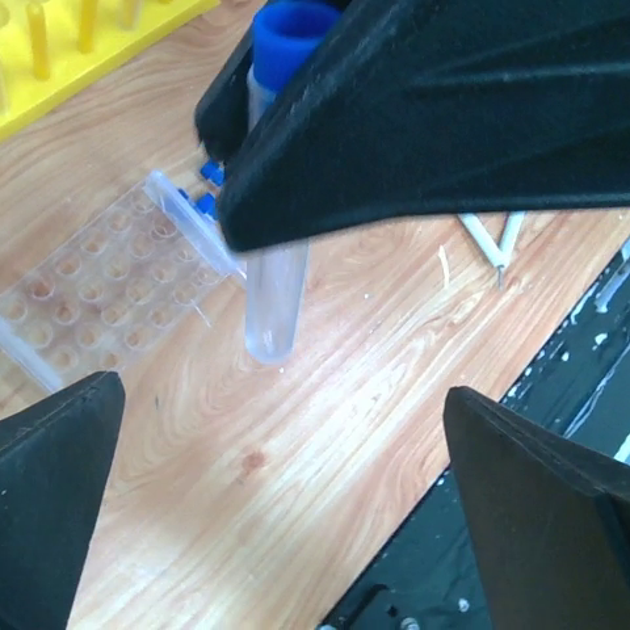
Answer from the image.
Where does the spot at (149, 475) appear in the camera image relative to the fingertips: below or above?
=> Below
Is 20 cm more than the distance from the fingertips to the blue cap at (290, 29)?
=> Yes
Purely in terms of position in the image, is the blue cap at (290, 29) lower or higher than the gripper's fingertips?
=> Higher
